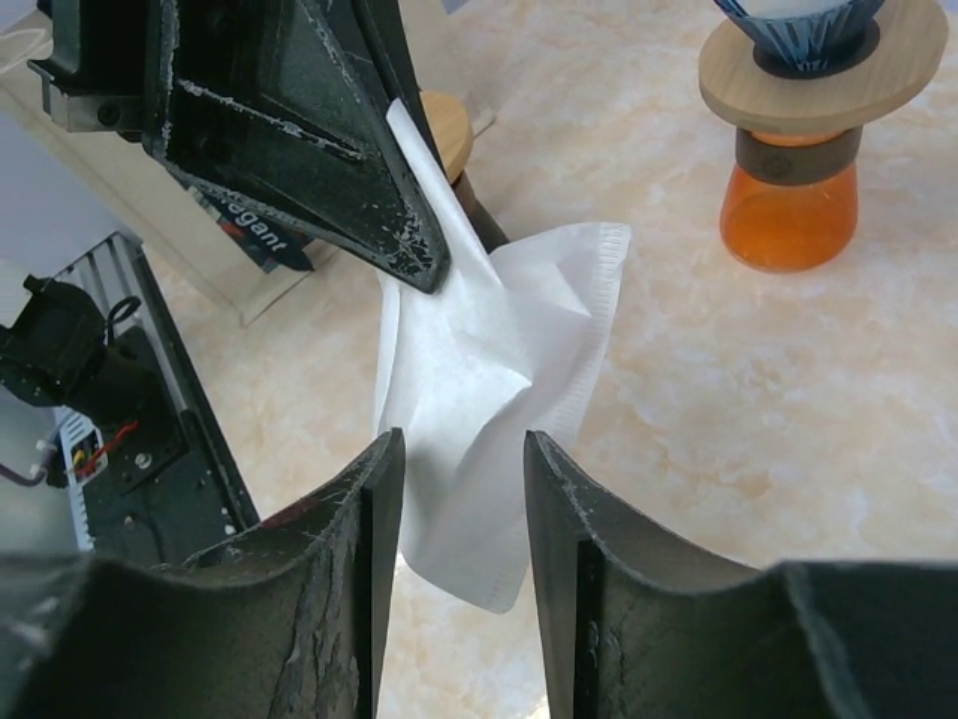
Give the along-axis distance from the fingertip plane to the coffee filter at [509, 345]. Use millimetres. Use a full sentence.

The forward distance from the fingertips along the gripper's pointing direction to the coffee filter at [509, 345] is 18 mm.

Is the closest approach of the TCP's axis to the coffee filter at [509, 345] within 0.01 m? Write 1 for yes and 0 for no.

0

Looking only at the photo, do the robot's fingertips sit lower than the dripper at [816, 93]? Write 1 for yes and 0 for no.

1.

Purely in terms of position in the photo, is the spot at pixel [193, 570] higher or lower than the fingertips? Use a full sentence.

The spot at pixel [193, 570] is lower in the photo.

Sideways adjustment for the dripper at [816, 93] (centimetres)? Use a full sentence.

The lateral shift required before the jaws line up with the dripper at [816, 93] is 17.9 cm right.

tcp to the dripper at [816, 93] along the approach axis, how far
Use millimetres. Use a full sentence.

In the pointing direction, the distance still to close between the jaws and the dripper at [816, 93] is 219 mm.

